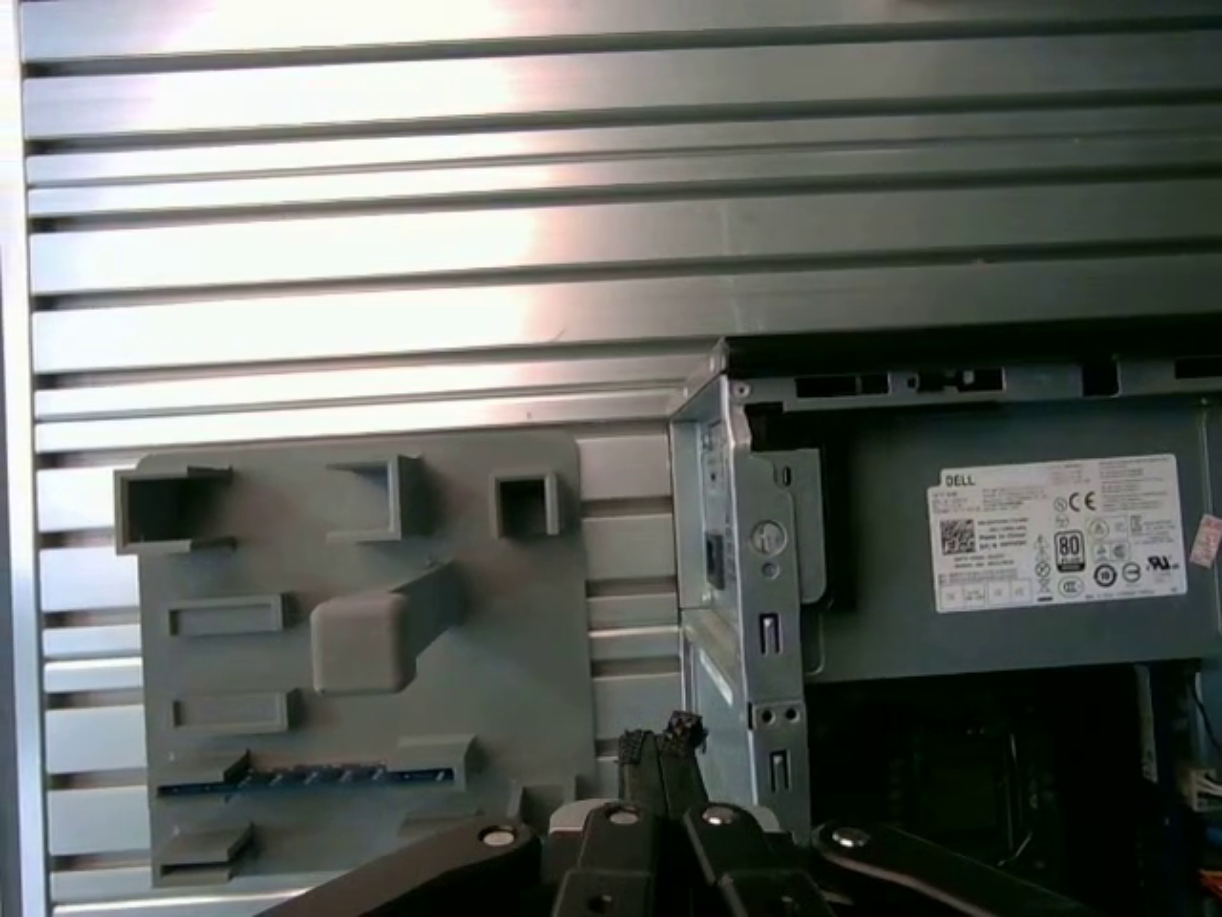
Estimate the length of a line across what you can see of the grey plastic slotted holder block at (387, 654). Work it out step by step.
Real size ≈ 21.8 cm
Edges: (143, 670), (587, 642)
Size in pixels = √((587 − 143)² + (670 − 642)²) = 445 px
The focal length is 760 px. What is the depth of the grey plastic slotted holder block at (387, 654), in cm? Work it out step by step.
Depth = focal length × real size / size in pixels = 760 × 21.8 / 445 = 37.2 cm
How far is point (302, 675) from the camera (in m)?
0.368
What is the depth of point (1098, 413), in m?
0.226
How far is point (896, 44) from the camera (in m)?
0.393
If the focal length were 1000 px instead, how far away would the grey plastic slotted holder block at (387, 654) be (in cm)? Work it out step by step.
Depth = focal length × real size / size in pixels = 1000 × 21.8 / 445 = 49.0 cm
